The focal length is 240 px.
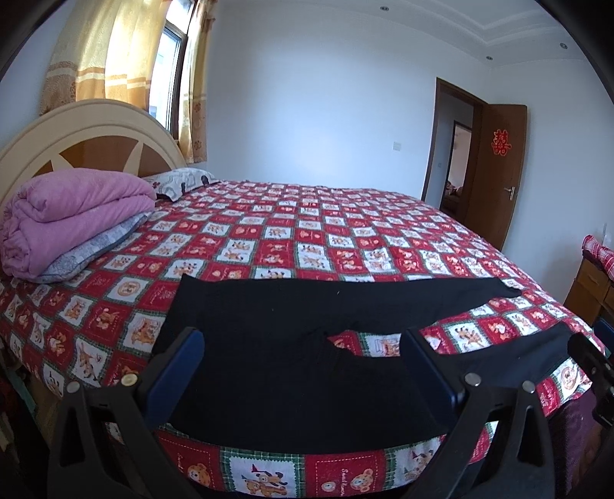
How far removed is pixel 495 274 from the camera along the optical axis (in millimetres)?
584

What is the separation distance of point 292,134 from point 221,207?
5.427 ft

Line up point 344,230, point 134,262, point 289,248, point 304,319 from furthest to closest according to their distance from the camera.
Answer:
point 344,230 → point 289,248 → point 134,262 → point 304,319

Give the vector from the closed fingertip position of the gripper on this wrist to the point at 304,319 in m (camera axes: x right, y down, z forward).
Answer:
(0.008, 0.054, 0.224)

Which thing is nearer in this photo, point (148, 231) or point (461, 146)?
point (148, 231)

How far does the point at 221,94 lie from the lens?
185.8cm

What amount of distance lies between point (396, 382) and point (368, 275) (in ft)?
0.992

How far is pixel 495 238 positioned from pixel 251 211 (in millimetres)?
2695

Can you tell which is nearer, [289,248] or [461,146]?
[289,248]

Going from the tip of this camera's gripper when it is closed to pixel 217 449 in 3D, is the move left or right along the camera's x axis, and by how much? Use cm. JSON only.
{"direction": "left", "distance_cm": 9.2}

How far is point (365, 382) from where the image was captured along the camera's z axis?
264 millimetres

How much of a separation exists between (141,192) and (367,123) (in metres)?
2.267

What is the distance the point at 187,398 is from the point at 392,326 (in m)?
0.329

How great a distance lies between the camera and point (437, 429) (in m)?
0.202

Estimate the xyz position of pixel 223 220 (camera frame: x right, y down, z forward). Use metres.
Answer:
(-0.252, -0.137, 0.744)

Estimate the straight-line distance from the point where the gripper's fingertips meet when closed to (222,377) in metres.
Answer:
0.183

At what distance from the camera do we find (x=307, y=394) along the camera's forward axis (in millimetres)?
248

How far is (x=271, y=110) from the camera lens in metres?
1.999

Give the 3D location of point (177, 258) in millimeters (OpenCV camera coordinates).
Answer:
(-285, -9, 495)

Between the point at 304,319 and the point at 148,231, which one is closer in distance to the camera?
the point at 304,319

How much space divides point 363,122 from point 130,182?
228.1 centimetres

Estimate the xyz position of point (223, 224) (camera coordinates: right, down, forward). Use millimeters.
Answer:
(-244, -120, 715)

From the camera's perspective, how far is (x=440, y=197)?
390.9 cm

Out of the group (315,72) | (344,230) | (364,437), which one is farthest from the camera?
(315,72)

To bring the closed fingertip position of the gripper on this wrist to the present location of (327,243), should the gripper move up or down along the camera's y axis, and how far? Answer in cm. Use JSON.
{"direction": "up", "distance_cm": 9.0}

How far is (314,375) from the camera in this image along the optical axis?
0.268 m

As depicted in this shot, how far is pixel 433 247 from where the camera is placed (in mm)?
720
